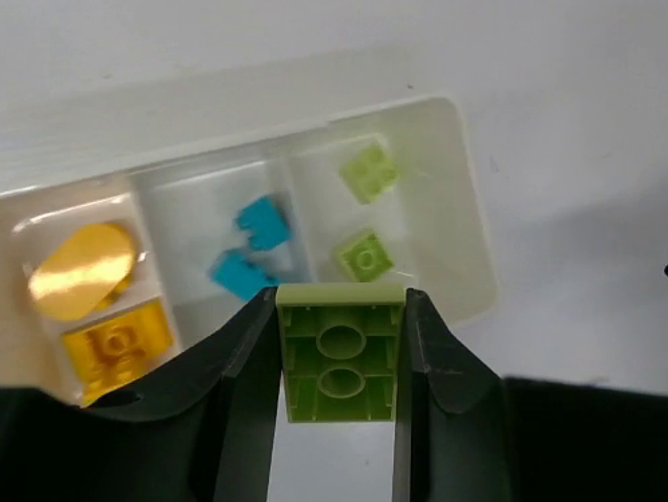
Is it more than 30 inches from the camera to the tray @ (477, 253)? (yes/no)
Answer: No
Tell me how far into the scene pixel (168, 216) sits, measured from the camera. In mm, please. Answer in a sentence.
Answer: The range from the camera to pixel (168, 216) is 353 millimeters.
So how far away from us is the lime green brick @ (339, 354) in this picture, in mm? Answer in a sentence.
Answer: In this image, the depth of the lime green brick @ (339, 354) is roughly 137 millimeters.
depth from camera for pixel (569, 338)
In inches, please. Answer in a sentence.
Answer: The camera sees pixel (569, 338) at a depth of 18.0 inches.
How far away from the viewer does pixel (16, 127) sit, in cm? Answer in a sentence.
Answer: Looking through the camera, pixel (16, 127) is about 32.5 centimeters away.
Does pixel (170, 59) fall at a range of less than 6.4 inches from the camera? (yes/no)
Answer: No
